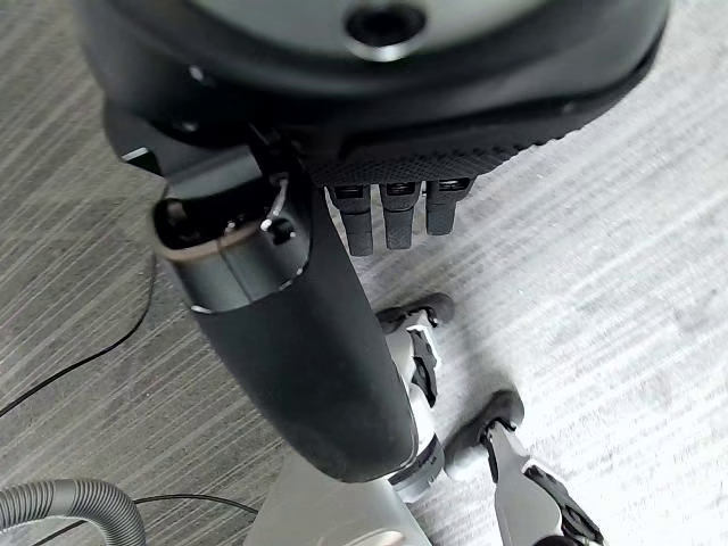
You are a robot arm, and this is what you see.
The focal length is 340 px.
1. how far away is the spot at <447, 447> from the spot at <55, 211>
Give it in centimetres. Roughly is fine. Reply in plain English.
I get 86 centimetres.
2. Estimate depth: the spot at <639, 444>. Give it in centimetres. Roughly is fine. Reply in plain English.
The depth is 63 centimetres.
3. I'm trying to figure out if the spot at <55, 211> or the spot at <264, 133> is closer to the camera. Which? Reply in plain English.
The spot at <264, 133> is the nearer one.
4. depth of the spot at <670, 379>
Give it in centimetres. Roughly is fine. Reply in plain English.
Maybe 61 centimetres.
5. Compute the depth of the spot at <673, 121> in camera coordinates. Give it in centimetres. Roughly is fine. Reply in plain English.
53 centimetres, roughly.
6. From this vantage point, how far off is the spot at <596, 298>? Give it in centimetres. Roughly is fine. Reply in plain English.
Around 59 centimetres.
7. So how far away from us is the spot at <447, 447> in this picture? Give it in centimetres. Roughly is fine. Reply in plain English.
Somewhere near 65 centimetres.
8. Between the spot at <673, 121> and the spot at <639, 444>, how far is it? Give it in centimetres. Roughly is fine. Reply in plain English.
That's roughly 56 centimetres.
